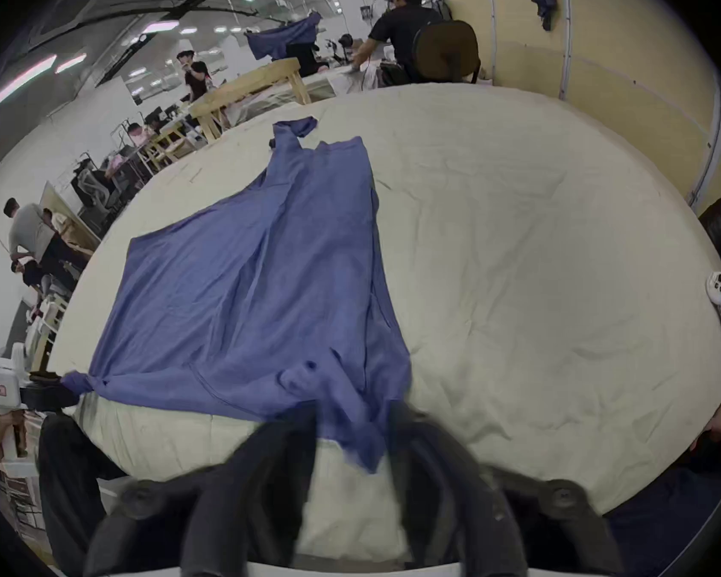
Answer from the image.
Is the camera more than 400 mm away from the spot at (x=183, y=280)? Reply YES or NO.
NO.

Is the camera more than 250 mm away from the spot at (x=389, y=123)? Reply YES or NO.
YES.

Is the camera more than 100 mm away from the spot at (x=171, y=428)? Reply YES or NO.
YES.

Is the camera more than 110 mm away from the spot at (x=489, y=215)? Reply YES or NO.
YES.

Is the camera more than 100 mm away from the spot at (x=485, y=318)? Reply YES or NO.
YES.

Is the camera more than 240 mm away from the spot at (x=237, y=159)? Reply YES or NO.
YES.

